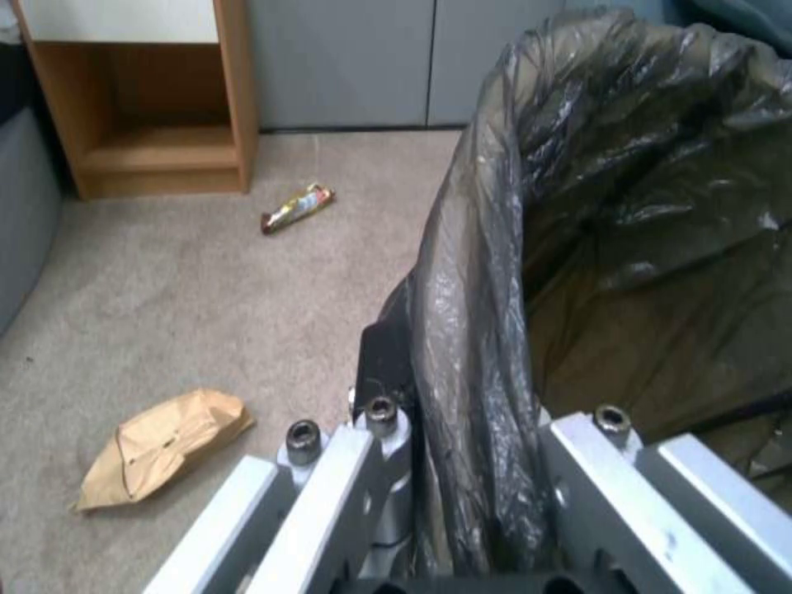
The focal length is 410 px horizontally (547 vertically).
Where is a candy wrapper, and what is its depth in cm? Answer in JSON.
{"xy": [318, 196], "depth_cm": 102.8}
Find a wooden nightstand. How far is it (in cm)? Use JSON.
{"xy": [147, 79], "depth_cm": 115.8}
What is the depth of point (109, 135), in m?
1.070
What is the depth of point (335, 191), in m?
1.095
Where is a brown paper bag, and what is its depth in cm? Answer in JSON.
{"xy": [157, 444], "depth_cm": 53.2}
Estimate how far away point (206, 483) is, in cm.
55.2
